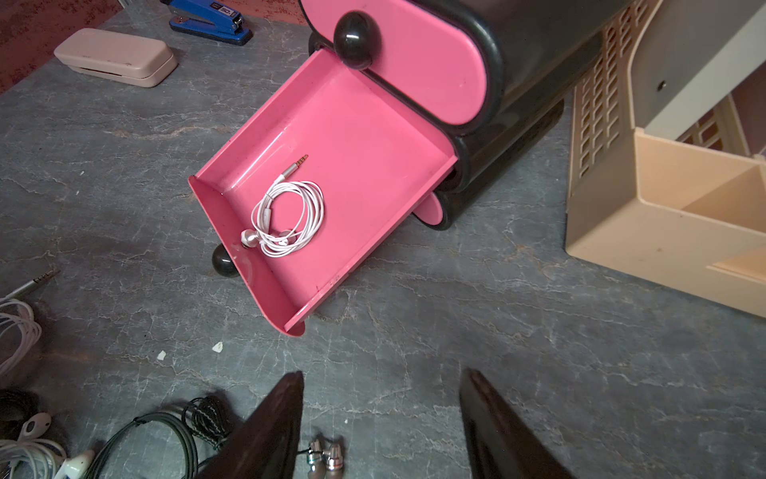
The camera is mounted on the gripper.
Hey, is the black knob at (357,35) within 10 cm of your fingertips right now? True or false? false
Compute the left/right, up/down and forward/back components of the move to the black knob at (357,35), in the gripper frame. 1.4 cm left / 11.6 cm up / 13.5 cm forward
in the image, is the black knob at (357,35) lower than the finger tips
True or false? false
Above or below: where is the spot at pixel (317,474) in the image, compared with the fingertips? below
